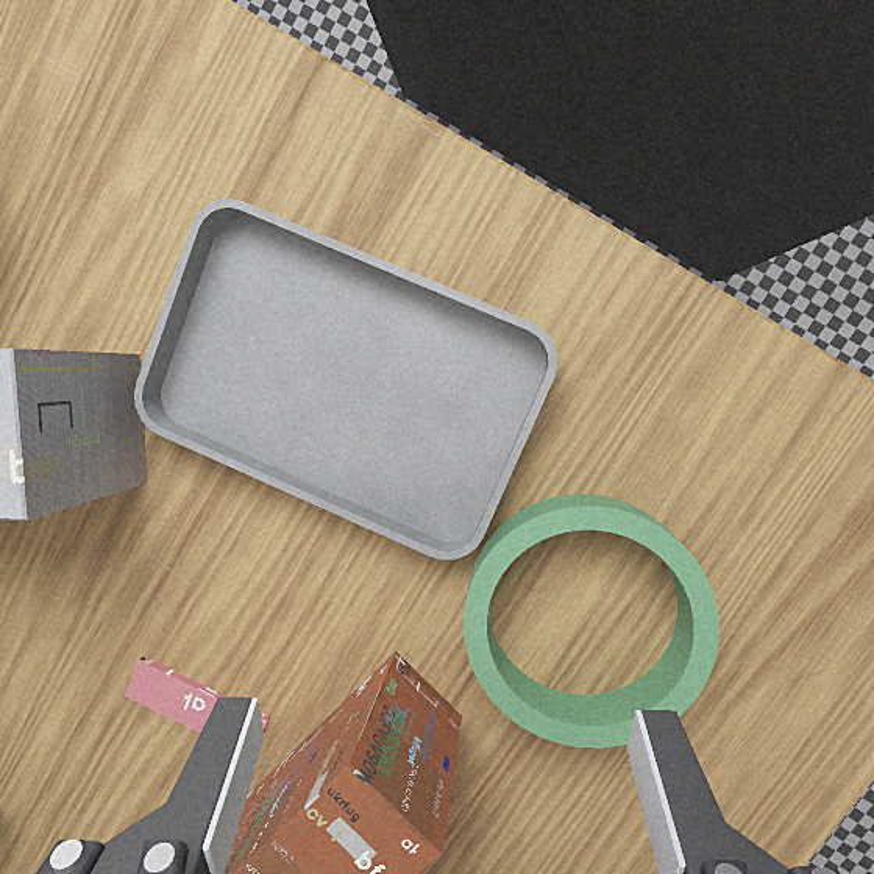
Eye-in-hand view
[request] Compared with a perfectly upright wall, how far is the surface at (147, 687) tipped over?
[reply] about 90°
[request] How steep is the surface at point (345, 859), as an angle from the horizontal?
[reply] about 0°
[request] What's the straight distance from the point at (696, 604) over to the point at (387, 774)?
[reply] about 12.3 centimeters
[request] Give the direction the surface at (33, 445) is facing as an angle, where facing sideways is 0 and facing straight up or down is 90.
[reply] about 0°
